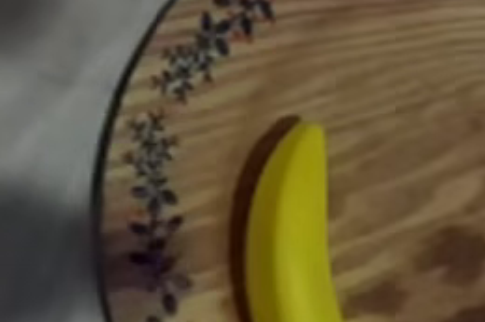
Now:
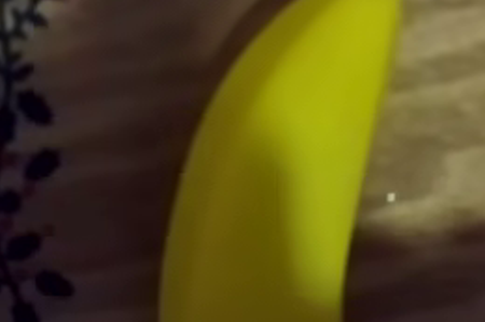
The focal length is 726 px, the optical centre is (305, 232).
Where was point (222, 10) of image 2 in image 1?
[247, 145]
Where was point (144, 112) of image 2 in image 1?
[219, 194]
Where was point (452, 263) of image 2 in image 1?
[357, 245]
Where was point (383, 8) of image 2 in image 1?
[315, 136]
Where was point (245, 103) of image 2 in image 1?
[275, 179]
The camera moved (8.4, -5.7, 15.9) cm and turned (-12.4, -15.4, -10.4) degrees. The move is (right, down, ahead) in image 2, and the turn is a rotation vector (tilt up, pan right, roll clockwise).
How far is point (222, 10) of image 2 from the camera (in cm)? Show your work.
Same point in image 1: (247, 145)
Lens distortion: too large to triangulate
Estimated depth ≈ 12.9 cm
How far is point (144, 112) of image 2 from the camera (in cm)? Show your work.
Same point in image 1: (219, 194)
Lens distortion: small
With the camera's turn undone = (219, 194) rotated by (12.4, 15.4, 10.4) degrees = (439, 34)
Shift in x = 439 - 144 = 295 px
Pixels from centre = 439 - 305 = 134 px
Depth = (focal length · move right - pixels from centre · move ahead) / shift = (726 · 8.4 - 134 · 15.9) / 295 = (6098.4 - 2130.6) / 295 = 3967.8 / 295 = 13.5 cm
